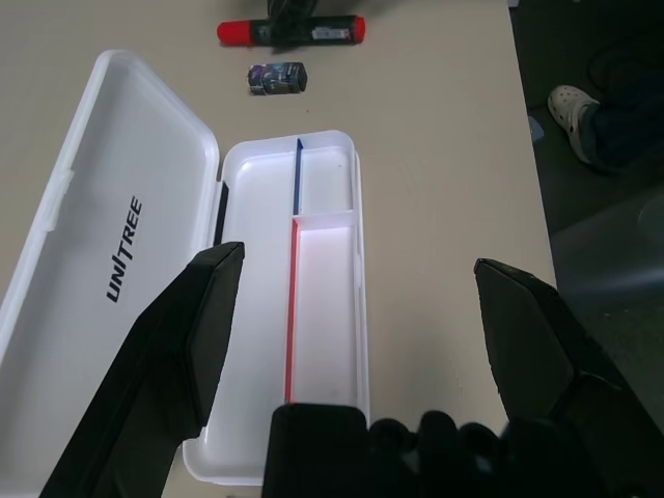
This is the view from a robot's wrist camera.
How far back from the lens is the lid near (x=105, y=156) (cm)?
Estimated at 19.1 centimetres.
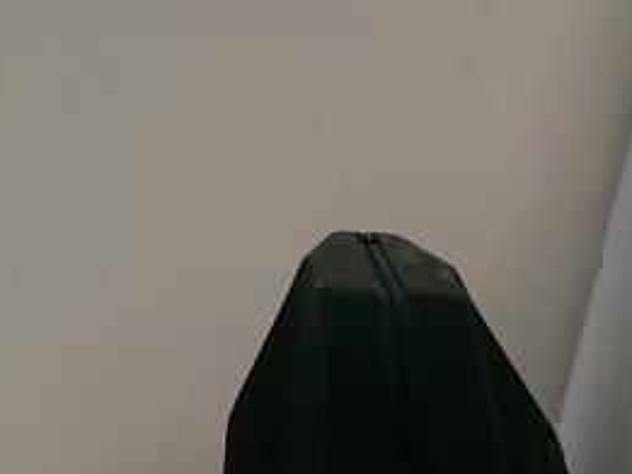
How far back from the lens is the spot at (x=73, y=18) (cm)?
Estimated at 24.4 centimetres.
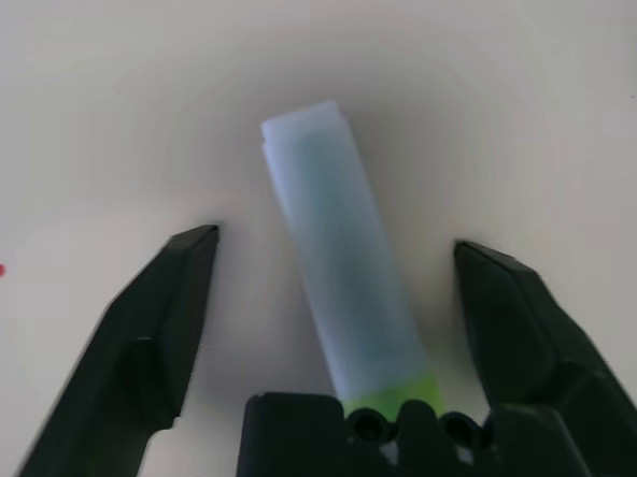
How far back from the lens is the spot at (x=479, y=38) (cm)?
Estimated at 11.9 centimetres.
